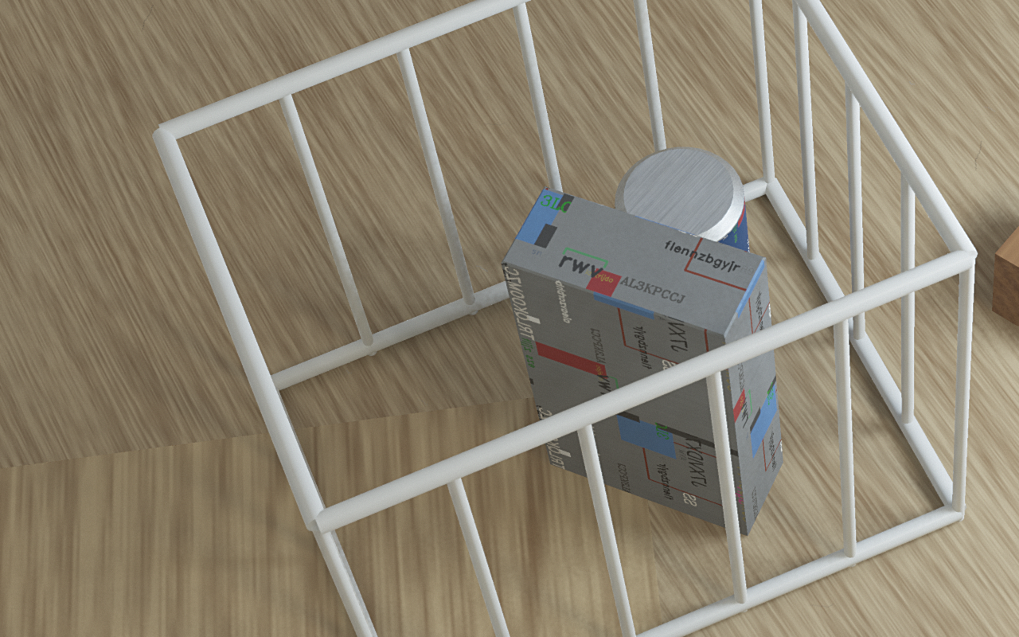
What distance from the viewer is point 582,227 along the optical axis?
3.188ft

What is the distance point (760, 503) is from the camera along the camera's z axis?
107.3cm

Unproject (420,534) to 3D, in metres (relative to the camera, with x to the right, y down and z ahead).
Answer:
(-0.039, 0.095, 1.093)

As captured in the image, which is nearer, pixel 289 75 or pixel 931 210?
pixel 931 210

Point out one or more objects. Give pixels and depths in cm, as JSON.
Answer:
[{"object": "box", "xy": [634, 325], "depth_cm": 96.1}]

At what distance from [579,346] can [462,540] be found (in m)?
0.136

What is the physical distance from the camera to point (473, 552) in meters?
0.926

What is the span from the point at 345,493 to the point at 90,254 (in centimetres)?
19.3

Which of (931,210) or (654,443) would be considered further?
(654,443)

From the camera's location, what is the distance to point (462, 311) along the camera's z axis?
1.145 m

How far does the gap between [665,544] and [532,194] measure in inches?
7.90

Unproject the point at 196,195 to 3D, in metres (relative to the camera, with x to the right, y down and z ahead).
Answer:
(-0.121, -0.048, 0.957)

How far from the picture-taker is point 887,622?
1.041 m

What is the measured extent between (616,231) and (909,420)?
0.619 feet

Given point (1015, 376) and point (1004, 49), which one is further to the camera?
point (1004, 49)

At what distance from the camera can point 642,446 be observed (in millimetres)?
1045

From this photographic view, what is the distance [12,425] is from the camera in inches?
45.42

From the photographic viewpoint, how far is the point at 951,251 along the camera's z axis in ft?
2.949
